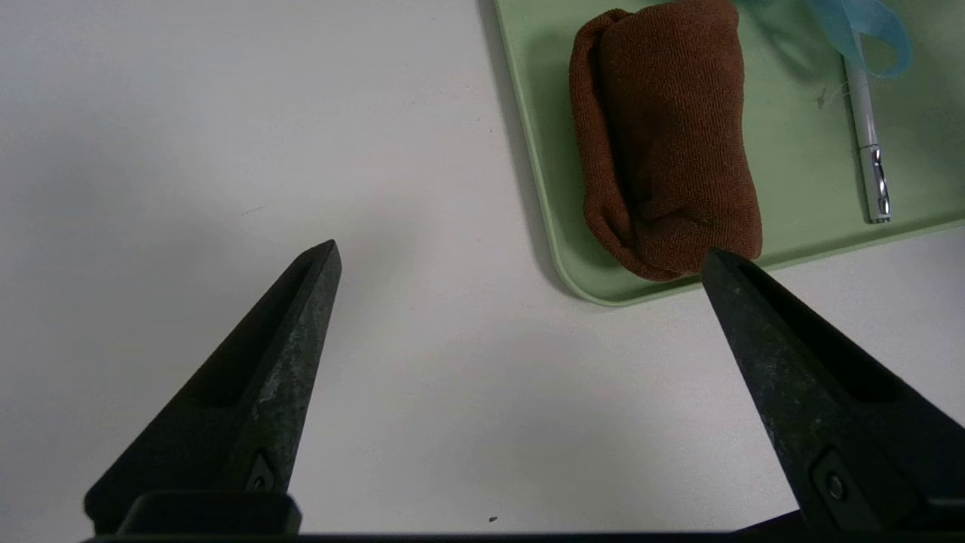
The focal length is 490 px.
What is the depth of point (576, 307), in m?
0.270
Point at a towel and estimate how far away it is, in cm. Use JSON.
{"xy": [663, 151], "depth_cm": 21.7}
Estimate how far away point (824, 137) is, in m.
0.294
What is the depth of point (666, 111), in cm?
21.3
